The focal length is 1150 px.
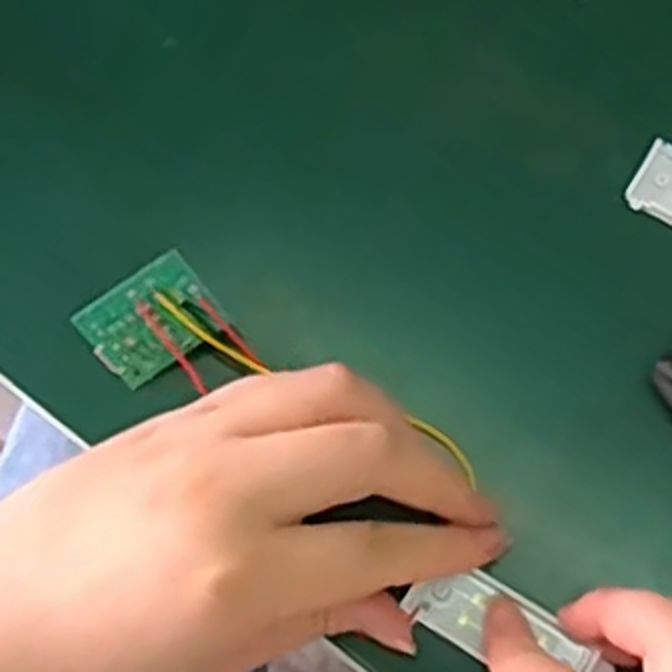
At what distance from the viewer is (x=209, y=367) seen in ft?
1.079

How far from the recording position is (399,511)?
290 mm

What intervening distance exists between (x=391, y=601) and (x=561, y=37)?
0.574ft

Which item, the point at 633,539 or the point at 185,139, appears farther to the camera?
the point at 185,139

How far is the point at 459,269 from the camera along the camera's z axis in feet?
1.090

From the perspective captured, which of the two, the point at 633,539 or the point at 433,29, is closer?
the point at 633,539

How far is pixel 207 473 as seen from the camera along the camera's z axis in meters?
0.276

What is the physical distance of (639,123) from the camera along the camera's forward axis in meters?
0.335

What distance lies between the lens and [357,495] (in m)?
0.282

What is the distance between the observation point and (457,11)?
0.351 metres

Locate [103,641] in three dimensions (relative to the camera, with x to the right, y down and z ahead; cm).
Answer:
(-5.3, 7.0, 27.4)

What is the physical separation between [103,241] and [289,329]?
6.1cm

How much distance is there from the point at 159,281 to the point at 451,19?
12.0 centimetres

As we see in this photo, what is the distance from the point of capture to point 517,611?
0.983ft

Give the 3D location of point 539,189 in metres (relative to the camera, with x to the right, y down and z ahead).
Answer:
(0.060, -0.043, 0.334)

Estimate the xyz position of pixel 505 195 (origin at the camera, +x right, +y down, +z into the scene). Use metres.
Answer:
(0.050, -0.041, 0.335)

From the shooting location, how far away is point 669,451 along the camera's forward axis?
309 mm

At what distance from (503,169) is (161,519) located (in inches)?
5.62

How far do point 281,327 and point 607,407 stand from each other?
0.310 feet

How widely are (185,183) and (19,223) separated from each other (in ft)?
0.161
